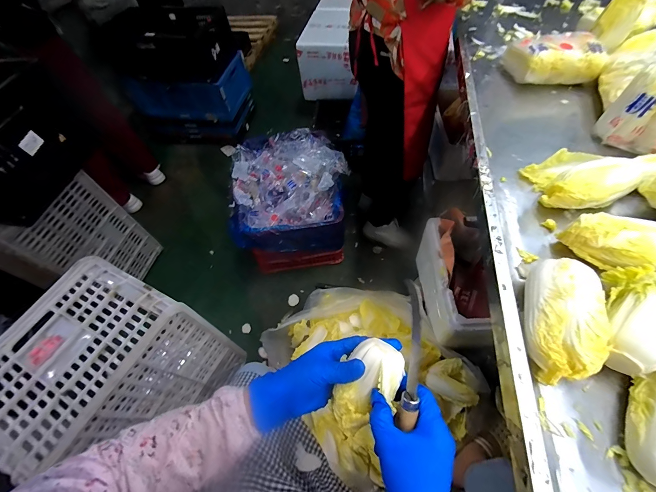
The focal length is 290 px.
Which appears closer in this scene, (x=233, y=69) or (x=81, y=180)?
(x=81, y=180)

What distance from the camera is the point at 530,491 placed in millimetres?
285

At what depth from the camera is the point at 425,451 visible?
0.272 meters

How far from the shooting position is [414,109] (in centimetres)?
90.0

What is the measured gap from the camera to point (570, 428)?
329 millimetres

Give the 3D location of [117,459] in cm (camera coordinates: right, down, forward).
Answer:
(-22.1, 22.4, 30.5)

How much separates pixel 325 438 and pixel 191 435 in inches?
21.16

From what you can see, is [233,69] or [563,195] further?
[233,69]

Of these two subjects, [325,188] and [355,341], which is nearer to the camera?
[355,341]

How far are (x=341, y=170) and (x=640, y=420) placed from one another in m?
1.065

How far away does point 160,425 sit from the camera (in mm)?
329

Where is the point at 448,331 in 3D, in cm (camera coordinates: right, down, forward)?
(31.1, 22.1, 75.2)

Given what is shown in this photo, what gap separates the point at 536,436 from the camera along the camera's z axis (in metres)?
0.309

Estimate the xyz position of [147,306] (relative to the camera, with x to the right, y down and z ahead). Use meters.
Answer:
(-0.429, 0.143, 0.691)

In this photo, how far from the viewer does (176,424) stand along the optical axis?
329 millimetres

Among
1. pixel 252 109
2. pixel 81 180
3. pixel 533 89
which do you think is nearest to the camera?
pixel 533 89

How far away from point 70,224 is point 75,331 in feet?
1.953

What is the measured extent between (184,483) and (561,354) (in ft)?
1.437

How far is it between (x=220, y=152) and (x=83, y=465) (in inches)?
73.92

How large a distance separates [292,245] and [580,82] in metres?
0.973

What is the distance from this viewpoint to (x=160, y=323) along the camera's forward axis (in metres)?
0.662

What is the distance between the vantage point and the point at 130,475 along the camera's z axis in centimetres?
29.5

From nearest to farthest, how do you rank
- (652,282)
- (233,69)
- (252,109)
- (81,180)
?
(652,282) < (81,180) < (233,69) < (252,109)
